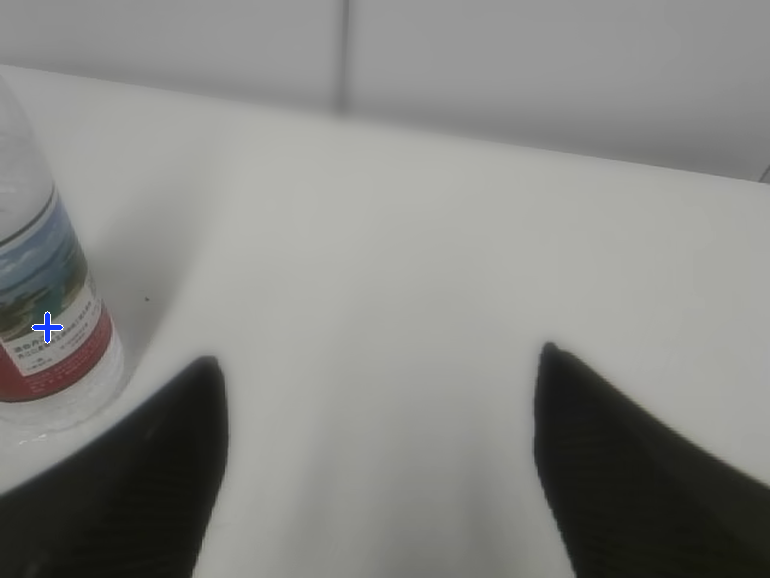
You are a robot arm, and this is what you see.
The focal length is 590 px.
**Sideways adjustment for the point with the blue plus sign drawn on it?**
Left 0.125 metres

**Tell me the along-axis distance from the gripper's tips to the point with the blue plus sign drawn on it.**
0.100 metres

